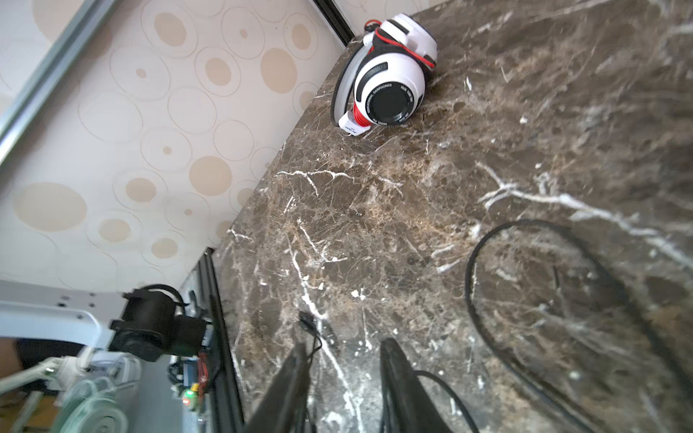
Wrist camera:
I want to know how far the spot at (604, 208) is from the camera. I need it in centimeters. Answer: Approx. 17.8 centimeters.
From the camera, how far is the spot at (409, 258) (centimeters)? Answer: Approx. 26.5 centimeters.
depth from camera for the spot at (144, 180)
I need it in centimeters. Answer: Approx. 59.8 centimeters.
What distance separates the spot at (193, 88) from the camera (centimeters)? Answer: Approx. 59.5 centimeters.
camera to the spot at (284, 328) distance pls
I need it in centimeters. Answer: Approx. 34.7 centimeters.
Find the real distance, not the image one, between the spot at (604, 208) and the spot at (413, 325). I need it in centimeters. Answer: Approx. 17.1 centimeters.
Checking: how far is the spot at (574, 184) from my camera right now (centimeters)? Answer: Approx. 19.7 centimeters.
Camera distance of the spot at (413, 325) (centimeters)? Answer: Approx. 23.1 centimeters.
